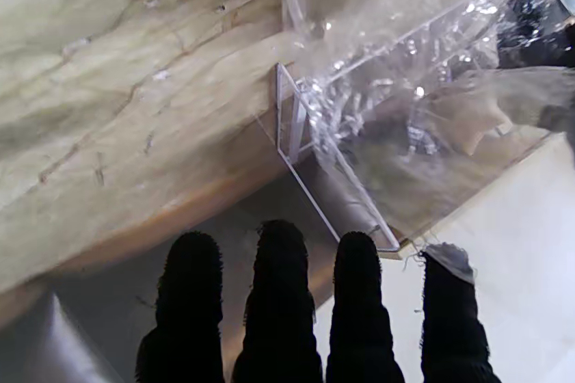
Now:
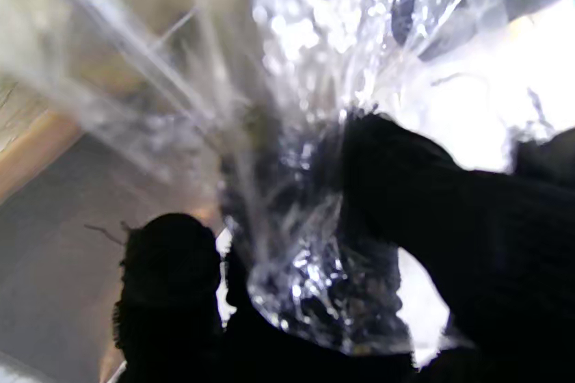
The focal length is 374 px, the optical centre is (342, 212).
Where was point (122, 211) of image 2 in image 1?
[242, 276]
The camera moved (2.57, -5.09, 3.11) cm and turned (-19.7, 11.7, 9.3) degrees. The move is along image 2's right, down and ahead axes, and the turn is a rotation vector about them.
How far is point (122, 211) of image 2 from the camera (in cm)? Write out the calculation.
Same point in image 1: (242, 276)
Lens distortion: small
With the camera's turn undone = (242, 276) rotated by (19.7, -11.7, -9.3) degrees = (157, 169)
Parallax in y = 169 − 211 = -42 px
Pixels from centre = 169 − 212 = -43 px
Depth = (focal length × move down − pixels from centre × move ahead) / parallax = (374 × (-5.09) − (-43) × 3.11) / (-42) = (-1903.66 − (-133.73)) / (-42) = -1769.93 / (-42) = 42.1 cm
